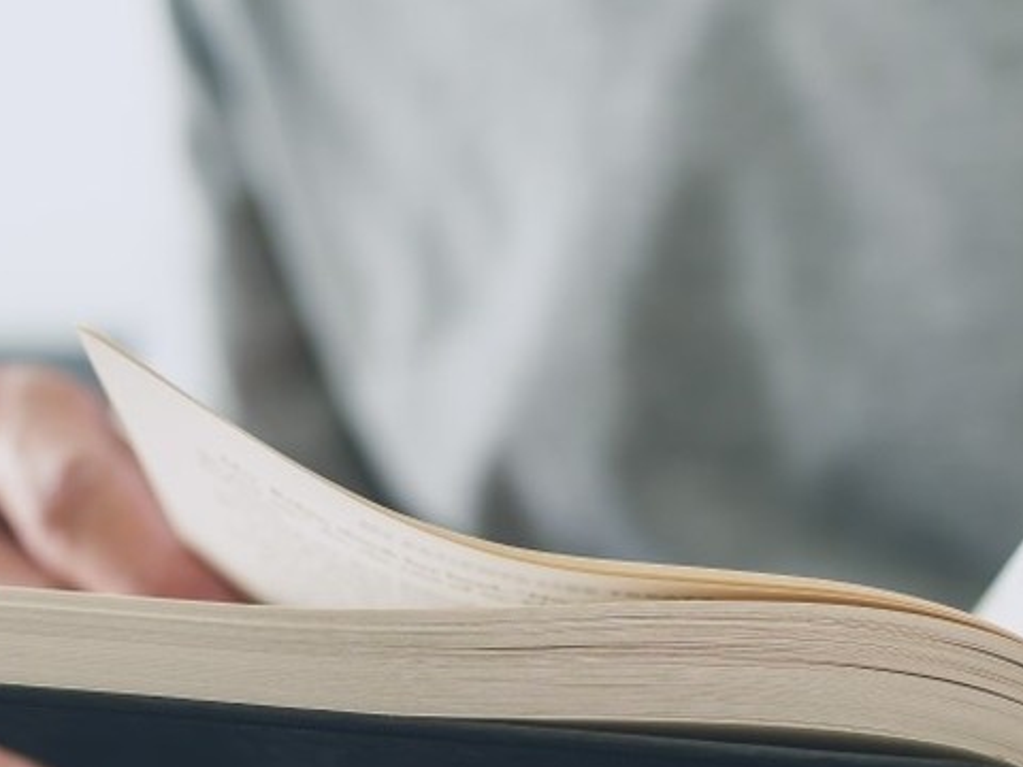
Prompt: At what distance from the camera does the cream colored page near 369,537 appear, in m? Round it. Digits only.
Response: 0.35

